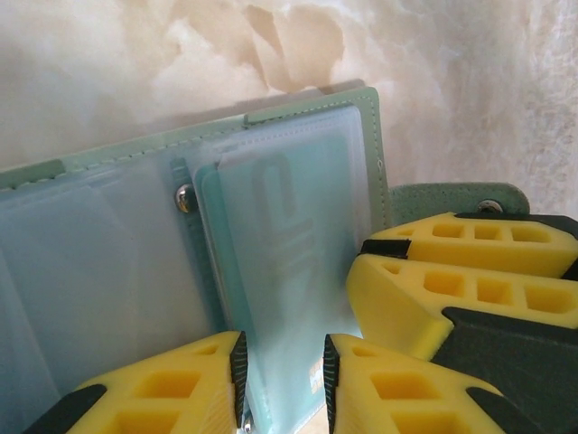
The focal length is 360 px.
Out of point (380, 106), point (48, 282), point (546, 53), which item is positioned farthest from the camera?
point (546, 53)

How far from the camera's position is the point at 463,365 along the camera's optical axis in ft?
0.270

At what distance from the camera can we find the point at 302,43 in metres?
0.106

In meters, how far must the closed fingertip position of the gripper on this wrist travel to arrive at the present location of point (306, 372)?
0.022

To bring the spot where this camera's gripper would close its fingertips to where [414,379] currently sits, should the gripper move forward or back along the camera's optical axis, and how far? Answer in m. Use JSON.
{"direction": "back", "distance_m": 0.023}

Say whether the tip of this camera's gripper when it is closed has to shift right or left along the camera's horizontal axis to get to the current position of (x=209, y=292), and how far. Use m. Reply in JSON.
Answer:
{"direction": "left", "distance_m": 0.019}

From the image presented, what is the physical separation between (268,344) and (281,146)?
54mm

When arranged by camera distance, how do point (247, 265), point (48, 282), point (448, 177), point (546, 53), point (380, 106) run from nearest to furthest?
point (48, 282) < point (247, 265) < point (380, 106) < point (448, 177) < point (546, 53)

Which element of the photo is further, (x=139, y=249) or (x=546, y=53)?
(x=546, y=53)

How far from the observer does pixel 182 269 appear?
0.086 m

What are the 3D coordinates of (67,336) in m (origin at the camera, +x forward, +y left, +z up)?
(0.071, 0.044, -0.024)

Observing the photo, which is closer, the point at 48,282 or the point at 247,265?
the point at 48,282

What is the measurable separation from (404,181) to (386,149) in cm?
2.1

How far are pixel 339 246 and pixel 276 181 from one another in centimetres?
3.5

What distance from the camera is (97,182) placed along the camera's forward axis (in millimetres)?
72

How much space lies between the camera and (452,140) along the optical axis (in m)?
0.184

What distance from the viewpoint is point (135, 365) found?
0.234 ft

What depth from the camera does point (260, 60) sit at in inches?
3.82

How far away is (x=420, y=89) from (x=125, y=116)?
0.420ft

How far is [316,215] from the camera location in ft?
0.348

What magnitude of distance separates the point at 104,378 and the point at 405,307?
71mm

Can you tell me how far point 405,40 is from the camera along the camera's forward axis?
0.467ft

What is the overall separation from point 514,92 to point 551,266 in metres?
0.184

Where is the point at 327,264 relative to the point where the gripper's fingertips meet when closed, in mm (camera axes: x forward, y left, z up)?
(18, -13, 20)

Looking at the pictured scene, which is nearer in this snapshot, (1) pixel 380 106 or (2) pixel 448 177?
(1) pixel 380 106

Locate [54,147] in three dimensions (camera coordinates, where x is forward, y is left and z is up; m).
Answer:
(0.068, 0.044, 0.014)

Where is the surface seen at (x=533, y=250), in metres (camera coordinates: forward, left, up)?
(0.104, -0.074, -0.009)
